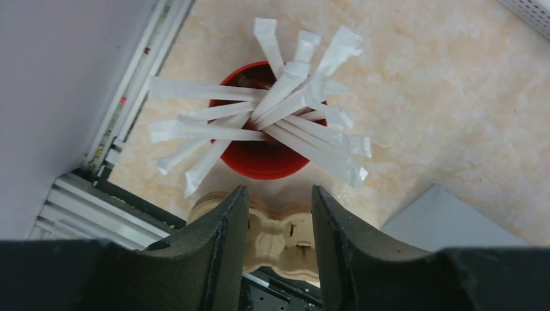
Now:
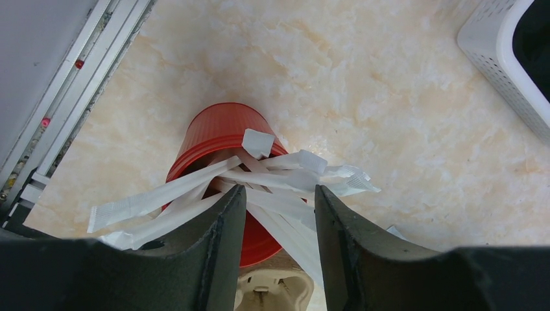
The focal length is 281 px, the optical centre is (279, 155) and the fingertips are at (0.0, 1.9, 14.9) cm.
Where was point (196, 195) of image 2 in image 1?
[234, 121]
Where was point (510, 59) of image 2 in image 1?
out of view
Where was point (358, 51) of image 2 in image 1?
[379, 8]
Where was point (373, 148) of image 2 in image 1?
[404, 102]
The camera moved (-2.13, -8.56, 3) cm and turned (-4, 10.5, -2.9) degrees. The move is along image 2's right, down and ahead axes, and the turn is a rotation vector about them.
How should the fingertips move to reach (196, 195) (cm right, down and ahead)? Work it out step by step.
In image 1: (234, 121)
Lens distortion: small
With the camera's turn undone = (234, 121) rotated by (4, -10.5, 2.9) degrees = (181, 95)
Shift in y = 95 - 195 = -100 px
Pixels from centre = 95 - 155 = -60 px
Depth = (focal length * move down - pixels from centre * move ahead) / shift = (281 * (-8.56) - (-60) * 3) / (-100) = (-2405.36 - (-180)) / (-100) = -2225.36 / (-100) = 22.3 cm
Right of the camera = (x - centre x) * depth / focal length = (196 - 279) * 22.3 / 281 = -6.6 cm
Down from the camera = (y - centre y) * depth / focal length = (195 - 155) * 22.3 / 281 = 3.2 cm
From the fingertips = (right, down, depth) - fingertips = (-6.6, 3.2, 22.3) - (0.0, 1.9, 14.9) = (-6.6, 1.3, 7.4) cm
Would closing now pinch that exact spot? no
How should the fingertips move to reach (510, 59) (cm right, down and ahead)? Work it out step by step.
In image 1: out of view, so can't triangulate
Depth by eye ≈ 25.7 cm
Right of the camera ≈ 21.4 cm
Down from the camera ≈ -8.9 cm
From the fingertips = (right, down, depth) - fingertips = (21.4, -8.9, 25.7) - (0.0, 1.9, 14.9) = (21.4, -10.8, 10.8) cm
Would closing now pinch that exact spot? no
